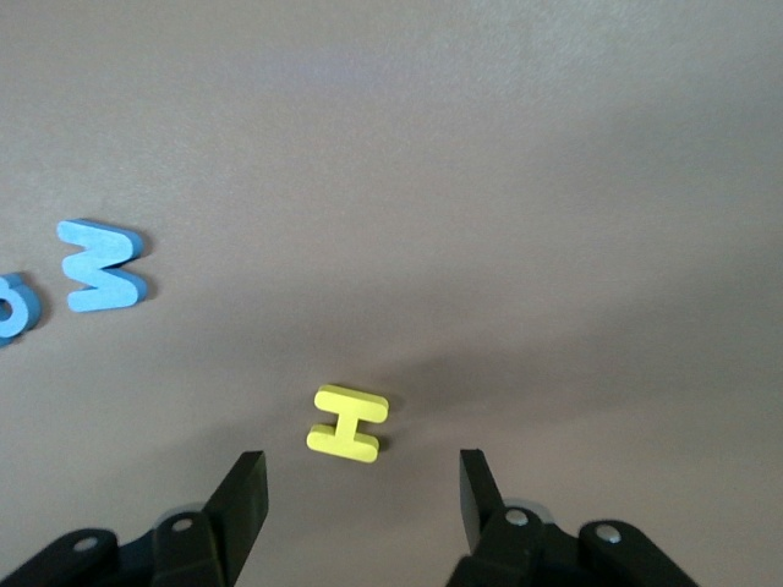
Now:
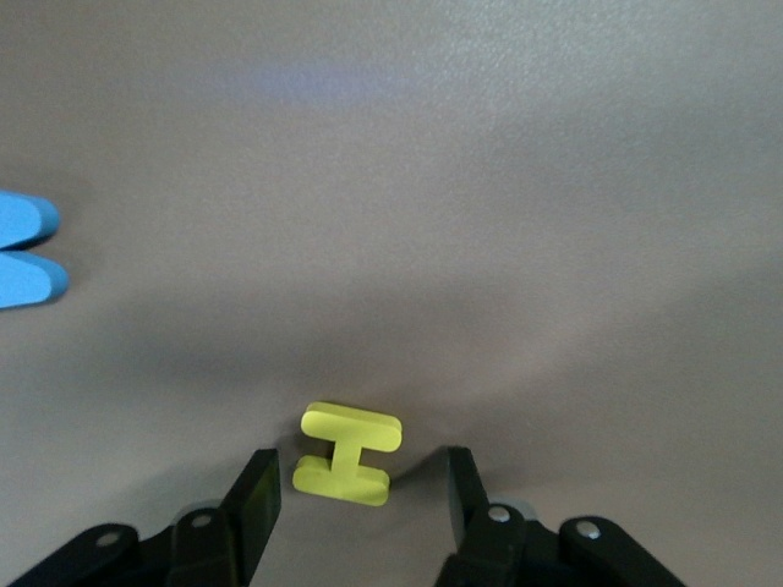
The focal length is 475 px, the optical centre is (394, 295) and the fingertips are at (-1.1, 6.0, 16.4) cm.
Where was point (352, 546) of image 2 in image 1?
[351, 492]
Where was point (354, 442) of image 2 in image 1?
[352, 415]
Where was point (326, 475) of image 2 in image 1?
[331, 438]
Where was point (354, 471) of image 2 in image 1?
[352, 436]
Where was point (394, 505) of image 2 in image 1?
[384, 460]
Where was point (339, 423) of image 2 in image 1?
[342, 401]
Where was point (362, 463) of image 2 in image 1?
[358, 430]
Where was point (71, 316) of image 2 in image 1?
[149, 314]
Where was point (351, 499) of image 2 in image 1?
[350, 456]
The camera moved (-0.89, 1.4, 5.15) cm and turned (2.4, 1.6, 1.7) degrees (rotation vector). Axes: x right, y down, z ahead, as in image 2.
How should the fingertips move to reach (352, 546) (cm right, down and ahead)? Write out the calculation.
In image 1: (351, 492)
Lens distortion: small
Corrected for the turn = (351, 492) rotated by (-2.4, -1.6, -1.7) degrees = (343, 518)
Disparity in y = 518 - 546 = -28 px
Pixels from centre = 518 - 295 = 223 px
Depth = (focal length * move down - pixels from centre * move ahead) / disparity = (475 * 1.4 - 223 * 5.15) / (-28) = (665 - 1148.45) / (-28) = -483.45 / (-28) = 17.3 cm
Right of the camera = (x - centre x) * depth / focal length = (352 - 394) * 17.3 / 475 = -1.5 cm
Down from the camera = (y - centre y) * depth / focal length = (546 - 295) * 17.3 / 475 = 9.1 cm
Offset = (right, down, depth) - fingertips = (-1.5, 9.1, 17.3) - (-1.1, 6.0, 16.4) = (-0.4, 3.1, 0.9) cm
Would the fingertips close on that exact spot? no
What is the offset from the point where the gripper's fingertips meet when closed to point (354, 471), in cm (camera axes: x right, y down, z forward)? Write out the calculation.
In image 1: (352, 436)
Lens distortion: small, but the parallax is too slight for a reliable depth
Depth ~ 14.9 cm
Right of the camera = (x - centre x) * depth / focal length = (354 - 394) * 14.9 / 475 = -1.3 cm
Down from the camera = (y - centre y) * depth / focal length = (471 - 295) * 14.9 / 475 = 5.5 cm
Offset = (right, down, depth) - fingertips = (-1.3, 5.5, 14.9) - (-1.1, 6.0, 16.4) = (-0.2, -0.5, -1.5) cm
Would the fingertips close on that exact spot? yes
